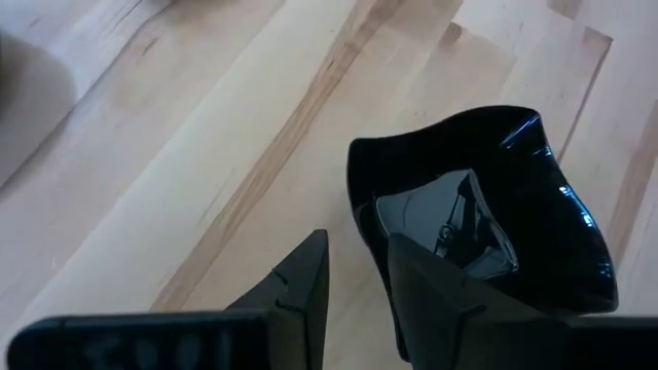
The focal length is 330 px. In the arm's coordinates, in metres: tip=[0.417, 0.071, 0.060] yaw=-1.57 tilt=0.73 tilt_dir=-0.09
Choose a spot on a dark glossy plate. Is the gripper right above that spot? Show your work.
Dark glossy plate: at (458, 184)
Spot straight below the gripper: (346, 266)
Error right in the picture ≈ 0.052 m
Error up in the picture ≈ 0.036 m
Picture right, in the arm's axes = (cos(yaw), sin(yaw)) = (cos(-1.57), sin(-1.57)) = (0.001, -1.000)
Picture up, in the arm's axes = (-sin(yaw), cos(yaw)) = (1.000, 0.001)
Move = error right · picture right + error up · picture up = 0.052 · (0.001, -1.000) + 0.036 · (1.000, 0.001) = (0.036, -0.052) m
Goal = tip + move = (0.417, 0.071) + (0.036, -0.052) = (0.453, 0.019) m
Length of the move = √(0.036² + (-0.052)²) = 0.063 m
Lined up (within 0.02 m)? 0.063 ≥ 0.02, so no
